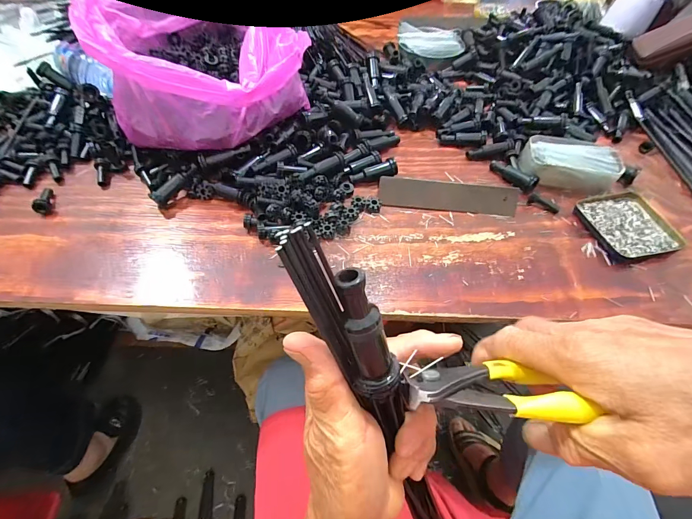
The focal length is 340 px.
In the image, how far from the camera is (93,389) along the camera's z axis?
0.95 metres

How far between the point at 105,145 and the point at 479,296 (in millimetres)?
510

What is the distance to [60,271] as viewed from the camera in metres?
0.36

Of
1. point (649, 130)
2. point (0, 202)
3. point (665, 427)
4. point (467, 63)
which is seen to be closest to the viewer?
point (665, 427)

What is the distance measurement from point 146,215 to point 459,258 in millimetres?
380

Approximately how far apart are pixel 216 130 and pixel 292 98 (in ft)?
0.37

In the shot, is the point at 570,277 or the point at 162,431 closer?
the point at 570,277

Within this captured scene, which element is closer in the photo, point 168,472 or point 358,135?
point 358,135

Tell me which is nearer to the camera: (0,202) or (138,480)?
(0,202)

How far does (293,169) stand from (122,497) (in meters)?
0.91

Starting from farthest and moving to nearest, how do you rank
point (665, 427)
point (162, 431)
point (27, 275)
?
point (162, 431)
point (27, 275)
point (665, 427)

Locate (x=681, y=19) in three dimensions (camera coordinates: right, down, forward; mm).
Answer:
(586, -419, 593)

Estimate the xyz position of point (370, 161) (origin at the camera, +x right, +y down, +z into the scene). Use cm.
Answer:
(3.3, -13.3, 46.0)

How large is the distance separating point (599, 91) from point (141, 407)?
126.2 centimetres

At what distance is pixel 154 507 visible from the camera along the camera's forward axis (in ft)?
2.67

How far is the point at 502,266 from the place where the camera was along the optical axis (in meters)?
0.39

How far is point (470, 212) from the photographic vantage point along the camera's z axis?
43.6cm

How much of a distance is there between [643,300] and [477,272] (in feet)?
0.58

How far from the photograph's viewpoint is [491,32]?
0.63 meters

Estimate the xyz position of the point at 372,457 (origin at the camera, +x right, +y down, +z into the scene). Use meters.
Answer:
(0.013, 0.099, 0.170)

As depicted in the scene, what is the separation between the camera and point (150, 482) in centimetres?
83.8

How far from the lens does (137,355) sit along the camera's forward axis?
3.387ft

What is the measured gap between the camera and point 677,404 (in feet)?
0.46
